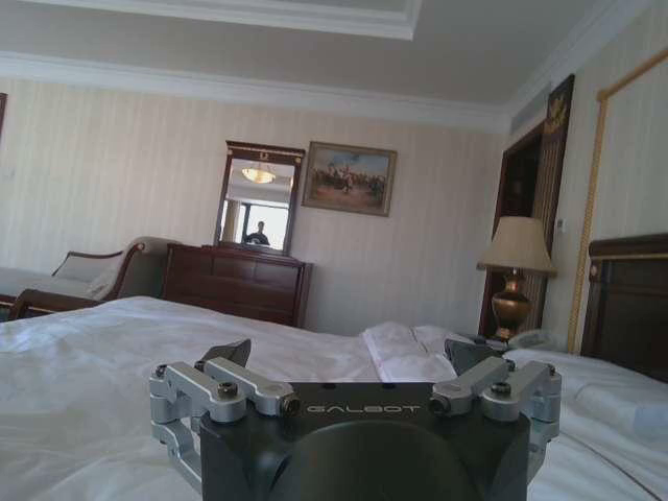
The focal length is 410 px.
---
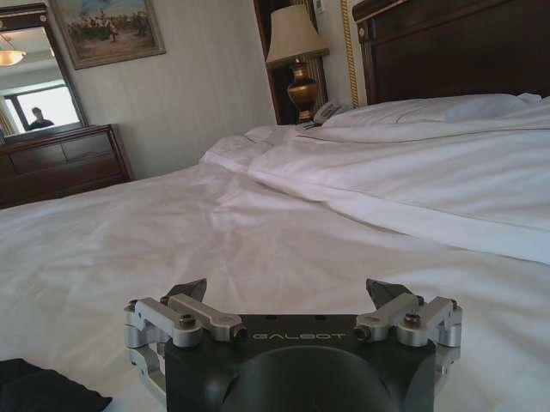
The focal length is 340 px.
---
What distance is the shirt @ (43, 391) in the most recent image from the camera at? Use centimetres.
31 centimetres

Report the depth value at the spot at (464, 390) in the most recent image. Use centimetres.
24 centimetres

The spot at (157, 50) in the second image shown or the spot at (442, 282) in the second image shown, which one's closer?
The spot at (442, 282) in the second image shown

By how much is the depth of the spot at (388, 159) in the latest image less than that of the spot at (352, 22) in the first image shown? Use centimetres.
219 centimetres

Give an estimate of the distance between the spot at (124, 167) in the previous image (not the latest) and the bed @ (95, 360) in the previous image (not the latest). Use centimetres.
346 centimetres

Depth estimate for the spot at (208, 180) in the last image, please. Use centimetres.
106 centimetres

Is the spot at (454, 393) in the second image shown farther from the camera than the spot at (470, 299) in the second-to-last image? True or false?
False

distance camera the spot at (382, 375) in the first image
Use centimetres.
111 centimetres

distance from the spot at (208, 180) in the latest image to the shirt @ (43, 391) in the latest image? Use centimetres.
79 centimetres

